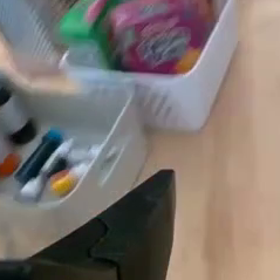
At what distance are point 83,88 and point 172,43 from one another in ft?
0.341

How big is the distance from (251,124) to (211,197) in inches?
3.74

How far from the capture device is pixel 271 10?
0.511 metres

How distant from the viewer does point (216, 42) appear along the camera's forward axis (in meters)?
0.381

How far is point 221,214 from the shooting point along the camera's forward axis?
0.333m

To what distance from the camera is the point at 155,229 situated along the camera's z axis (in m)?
0.083

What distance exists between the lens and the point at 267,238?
1.002ft

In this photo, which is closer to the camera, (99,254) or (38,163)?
(99,254)

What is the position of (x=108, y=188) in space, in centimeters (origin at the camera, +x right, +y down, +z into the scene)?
(-2.6, 4.1, 33.8)

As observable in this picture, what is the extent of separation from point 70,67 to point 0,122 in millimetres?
103

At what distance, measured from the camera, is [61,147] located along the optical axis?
1.384 feet

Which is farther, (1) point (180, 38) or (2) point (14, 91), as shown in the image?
(2) point (14, 91)

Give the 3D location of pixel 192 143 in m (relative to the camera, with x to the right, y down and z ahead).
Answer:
(0.056, 0.004, 0.394)

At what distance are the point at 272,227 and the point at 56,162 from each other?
224 millimetres

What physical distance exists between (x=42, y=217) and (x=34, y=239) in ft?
0.229

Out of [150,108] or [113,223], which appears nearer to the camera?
[113,223]

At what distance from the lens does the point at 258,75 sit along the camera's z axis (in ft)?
1.419

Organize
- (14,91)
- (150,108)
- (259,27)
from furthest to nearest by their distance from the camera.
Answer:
(259,27) > (14,91) > (150,108)

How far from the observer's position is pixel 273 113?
39.0 cm

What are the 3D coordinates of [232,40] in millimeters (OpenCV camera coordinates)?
(112, -120, 443)

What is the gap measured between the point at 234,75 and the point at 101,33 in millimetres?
170

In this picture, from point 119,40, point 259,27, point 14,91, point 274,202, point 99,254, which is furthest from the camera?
point 259,27

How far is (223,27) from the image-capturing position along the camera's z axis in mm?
393
